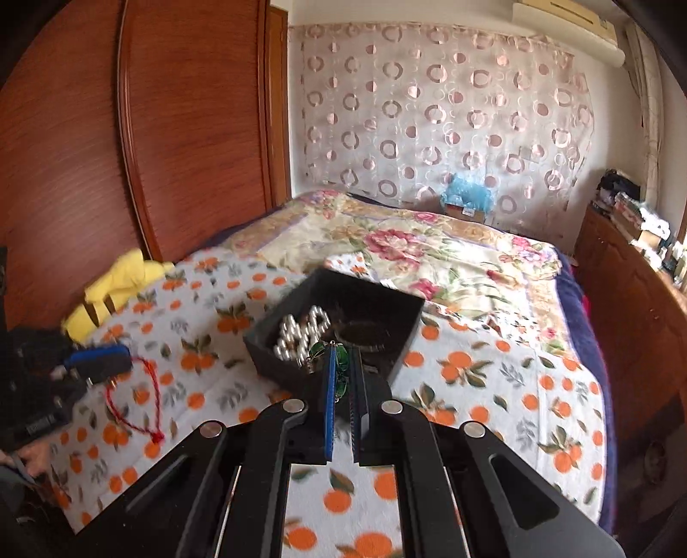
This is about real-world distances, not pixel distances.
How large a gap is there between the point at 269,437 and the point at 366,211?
1.336 metres

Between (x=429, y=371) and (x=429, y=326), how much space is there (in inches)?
2.50

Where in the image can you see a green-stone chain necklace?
(341, 354)

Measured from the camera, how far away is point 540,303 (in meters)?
0.755

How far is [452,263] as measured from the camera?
0.946m

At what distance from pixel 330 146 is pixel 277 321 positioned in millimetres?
2073

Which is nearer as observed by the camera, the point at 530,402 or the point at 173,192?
the point at 530,402

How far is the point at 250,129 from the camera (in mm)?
1021

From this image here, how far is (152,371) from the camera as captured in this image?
24.1cm

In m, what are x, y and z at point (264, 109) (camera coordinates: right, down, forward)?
(-0.377, -0.872, 1.026)

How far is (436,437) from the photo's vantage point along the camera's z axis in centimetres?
6.8

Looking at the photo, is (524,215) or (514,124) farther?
(524,215)

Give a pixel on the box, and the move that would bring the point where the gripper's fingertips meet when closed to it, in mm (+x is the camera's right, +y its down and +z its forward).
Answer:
(335,326), offset (-8, 3, 152)

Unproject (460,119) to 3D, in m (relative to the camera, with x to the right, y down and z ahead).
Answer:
(0.822, -1.189, 1.431)

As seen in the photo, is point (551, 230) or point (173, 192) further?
point (551, 230)

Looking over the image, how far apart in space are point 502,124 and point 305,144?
1583mm

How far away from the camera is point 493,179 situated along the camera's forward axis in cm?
157.9

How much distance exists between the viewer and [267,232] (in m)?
1.016

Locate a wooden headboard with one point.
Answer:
(172, 150)

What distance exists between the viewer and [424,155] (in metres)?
1.700
